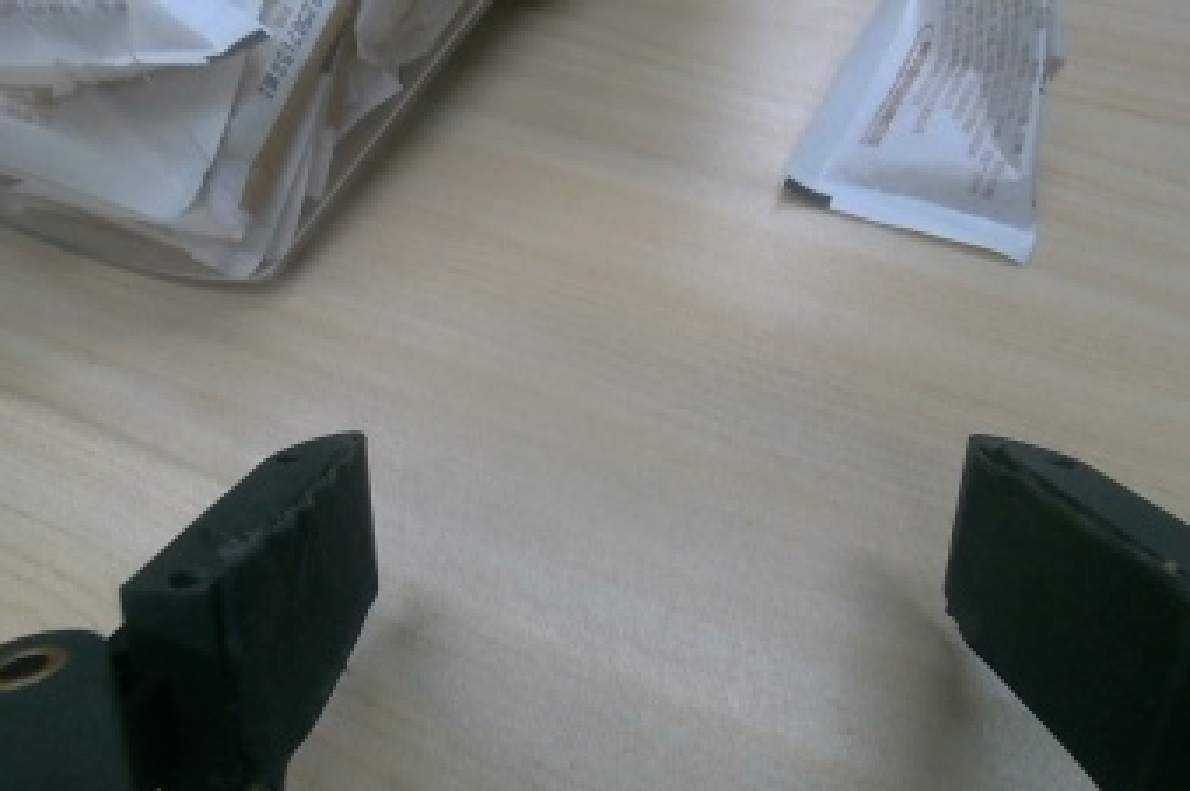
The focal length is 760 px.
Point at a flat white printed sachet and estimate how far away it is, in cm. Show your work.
Pixel: (939, 117)
Edges: (825, 99), (1039, 131)
Span in the image = sqrt((1039 - 825)^2 + (131 - 99)^2) = 216 px
Physical span ≈ 4.3 cm
Depth = focal length * physical span / span in the image = 760 * 4.3 / 216 = 15.1 cm
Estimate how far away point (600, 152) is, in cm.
16.2
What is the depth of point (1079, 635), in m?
0.070
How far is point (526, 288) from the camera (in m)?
0.141
